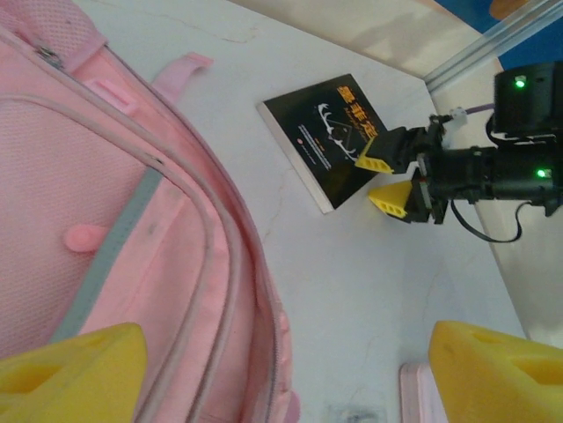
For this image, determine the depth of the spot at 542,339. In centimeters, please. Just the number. 64.1
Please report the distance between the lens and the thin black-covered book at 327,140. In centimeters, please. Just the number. 43.2
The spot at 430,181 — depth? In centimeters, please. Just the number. 37.7
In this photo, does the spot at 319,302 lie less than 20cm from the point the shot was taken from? No
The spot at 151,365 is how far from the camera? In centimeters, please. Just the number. 18.2
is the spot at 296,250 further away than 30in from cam No
